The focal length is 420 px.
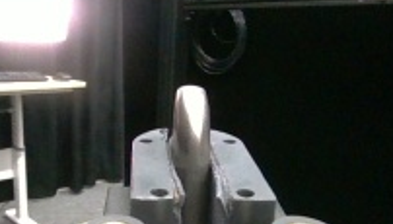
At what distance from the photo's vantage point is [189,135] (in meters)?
0.092

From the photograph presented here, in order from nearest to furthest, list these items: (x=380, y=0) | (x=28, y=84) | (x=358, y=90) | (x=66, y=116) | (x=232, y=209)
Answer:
1. (x=232, y=209)
2. (x=380, y=0)
3. (x=358, y=90)
4. (x=28, y=84)
5. (x=66, y=116)

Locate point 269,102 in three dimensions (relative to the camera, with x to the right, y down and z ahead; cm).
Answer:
(23.3, -2.9, 143.0)

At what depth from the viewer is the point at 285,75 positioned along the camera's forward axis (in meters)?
1.389

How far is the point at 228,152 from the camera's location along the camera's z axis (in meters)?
0.098

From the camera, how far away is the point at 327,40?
128.1 cm

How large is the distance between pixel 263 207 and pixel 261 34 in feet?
4.600

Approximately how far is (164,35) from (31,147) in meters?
1.104

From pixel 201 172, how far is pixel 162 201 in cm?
1.5

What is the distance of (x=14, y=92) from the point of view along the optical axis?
145.8 centimetres

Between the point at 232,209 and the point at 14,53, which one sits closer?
the point at 232,209

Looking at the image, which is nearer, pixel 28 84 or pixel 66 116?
pixel 28 84

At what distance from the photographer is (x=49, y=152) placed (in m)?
2.283

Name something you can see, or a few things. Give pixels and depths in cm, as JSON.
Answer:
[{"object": "knife handle", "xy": [191, 127], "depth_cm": 9.2}]

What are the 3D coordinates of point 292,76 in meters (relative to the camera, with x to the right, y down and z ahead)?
(0.292, -0.105, 1.367)

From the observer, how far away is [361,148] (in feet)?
4.031

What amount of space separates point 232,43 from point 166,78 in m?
0.265

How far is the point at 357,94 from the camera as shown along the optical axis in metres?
1.232
